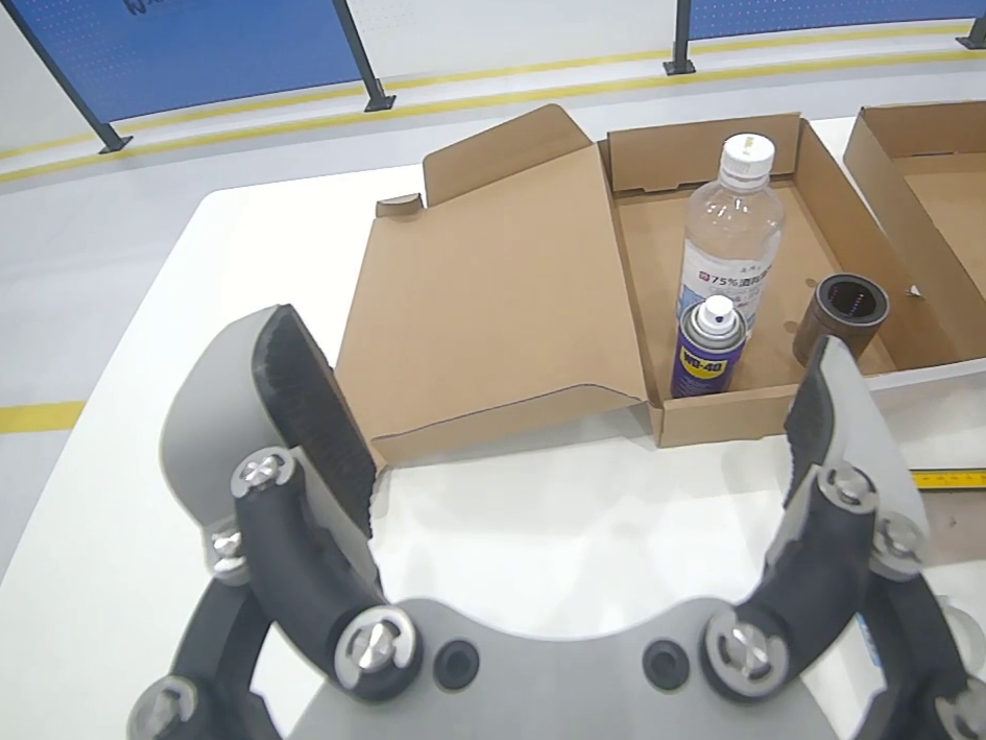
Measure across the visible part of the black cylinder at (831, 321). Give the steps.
Physical size ~ 4.8 cm
Opposite edges: (806, 310), (871, 339)
Size in pixels = sqrt((871 - 806)**2 + (339 - 310)**2) = 71 px
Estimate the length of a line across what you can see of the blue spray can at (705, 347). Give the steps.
Physical size ~ 4.2 cm
Opposite edges: (676, 344), (742, 352)
Size in pixels = sqrt((742 - 676)**2 + (352 - 344)**2) = 66 px
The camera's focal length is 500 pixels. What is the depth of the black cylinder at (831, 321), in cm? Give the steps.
Distance = focal length * physical size / size in pixels = 500 * 4.8 / 71 = 33.8 cm
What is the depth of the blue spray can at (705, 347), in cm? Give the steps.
Distance = focal length * physical size / size in pixels = 500 * 4.2 / 66 = 31.8 cm
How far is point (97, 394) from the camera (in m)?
0.464
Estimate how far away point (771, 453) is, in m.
0.368
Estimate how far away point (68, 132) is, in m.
2.583
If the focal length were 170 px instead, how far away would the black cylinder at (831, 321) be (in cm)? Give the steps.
Distance = focal length * physical size / size in pixels = 170 * 4.8 / 71 = 11.5 cm
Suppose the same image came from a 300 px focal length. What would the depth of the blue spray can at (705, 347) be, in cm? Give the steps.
Distance = focal length * physical size / size in pixels = 300 * 4.2 / 66 = 19.1 cm
